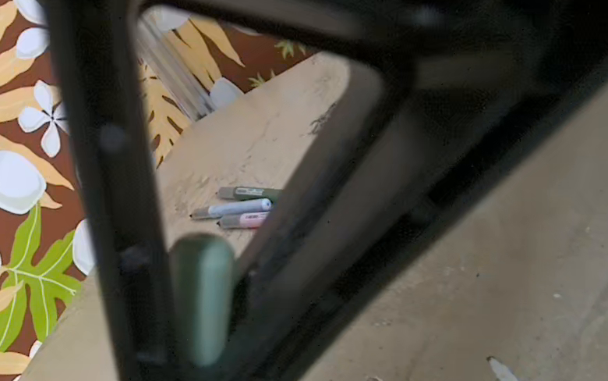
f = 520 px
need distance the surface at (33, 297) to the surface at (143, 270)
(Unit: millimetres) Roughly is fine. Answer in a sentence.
The distance is about 639 millimeters.

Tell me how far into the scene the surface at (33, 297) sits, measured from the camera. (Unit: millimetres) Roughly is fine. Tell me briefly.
600 millimeters, roughly.

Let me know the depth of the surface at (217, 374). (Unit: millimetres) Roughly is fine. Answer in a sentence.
I'd say 70 millimeters.

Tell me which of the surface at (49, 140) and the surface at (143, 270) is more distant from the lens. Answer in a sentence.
The farther one is the surface at (49, 140).

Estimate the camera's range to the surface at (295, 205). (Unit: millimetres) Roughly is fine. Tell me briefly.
Estimated at 84 millimeters.

